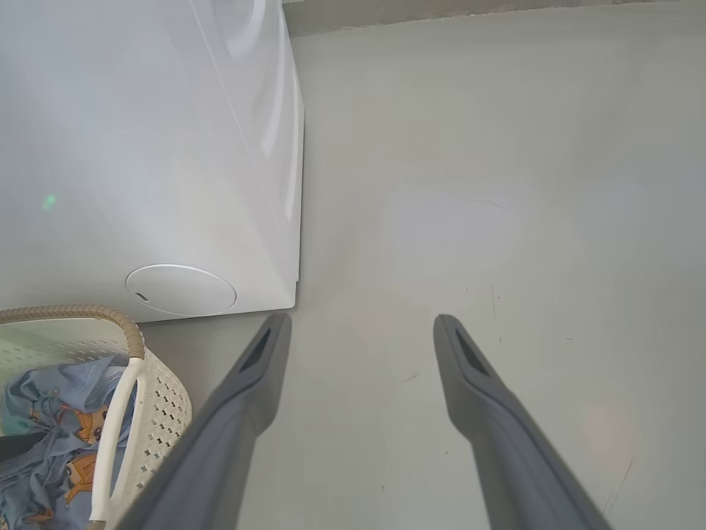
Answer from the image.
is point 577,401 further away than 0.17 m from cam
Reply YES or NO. YES.
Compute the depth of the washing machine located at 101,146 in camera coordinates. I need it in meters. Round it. Approximately 0.23 m.
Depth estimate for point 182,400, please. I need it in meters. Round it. Approximately 0.34 m.
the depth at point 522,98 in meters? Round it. Approximately 0.63 m.
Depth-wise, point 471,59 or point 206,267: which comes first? Point 206,267.
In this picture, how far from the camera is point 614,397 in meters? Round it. Approximately 0.35 m.
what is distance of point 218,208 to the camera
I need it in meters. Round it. Approximately 0.28 m.
